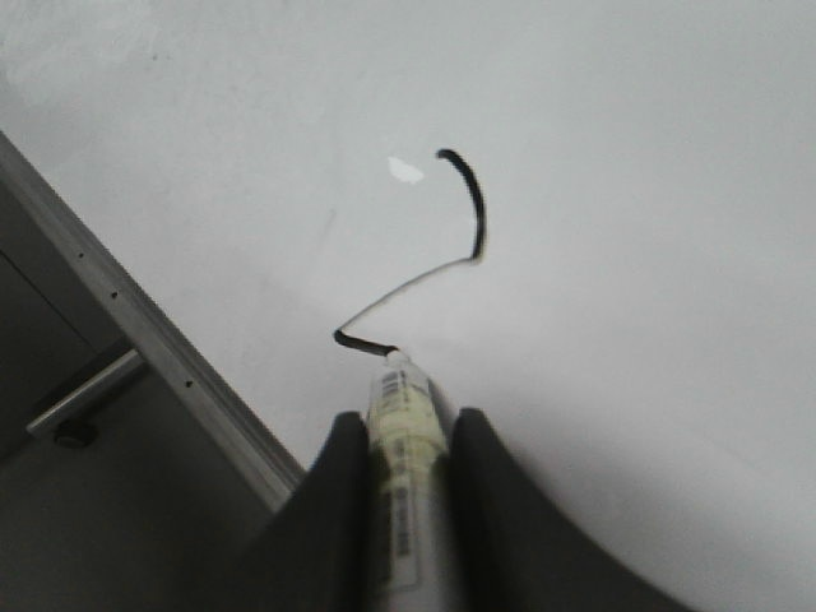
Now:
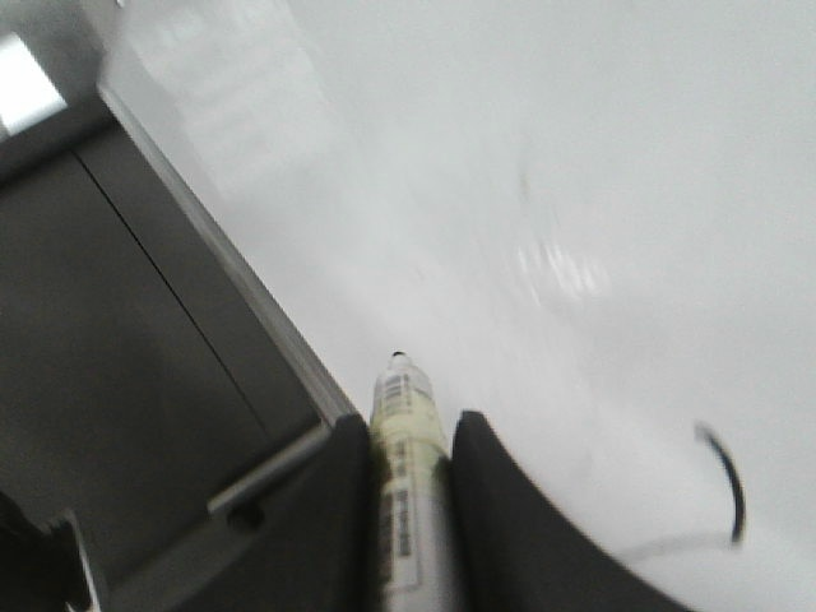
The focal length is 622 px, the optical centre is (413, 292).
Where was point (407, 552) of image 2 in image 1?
moved
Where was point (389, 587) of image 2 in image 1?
moved
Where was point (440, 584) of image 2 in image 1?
moved
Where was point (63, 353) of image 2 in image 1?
out of view
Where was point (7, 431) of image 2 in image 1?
out of view
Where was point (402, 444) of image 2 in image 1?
moved
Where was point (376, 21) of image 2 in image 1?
out of view
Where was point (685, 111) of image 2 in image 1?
out of view
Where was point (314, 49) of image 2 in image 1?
out of view
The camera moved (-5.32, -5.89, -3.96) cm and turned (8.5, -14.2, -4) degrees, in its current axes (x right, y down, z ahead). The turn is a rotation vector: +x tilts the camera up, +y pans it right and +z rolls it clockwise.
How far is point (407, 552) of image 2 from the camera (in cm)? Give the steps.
Match in image 1: it moved, so can't triangulate
Estimated depth ~ 7.7 cm
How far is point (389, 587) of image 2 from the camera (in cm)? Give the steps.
Match in image 1: it moved, so can't triangulate
Estimated depth ~ 7.5 cm
